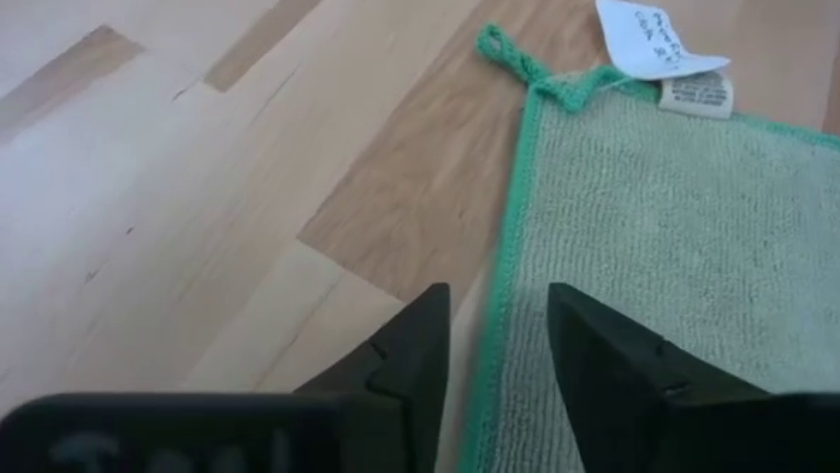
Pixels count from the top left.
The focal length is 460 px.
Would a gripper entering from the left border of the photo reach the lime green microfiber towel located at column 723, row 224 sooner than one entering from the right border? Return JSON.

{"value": "no"}

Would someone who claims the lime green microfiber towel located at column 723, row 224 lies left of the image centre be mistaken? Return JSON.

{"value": "yes"}

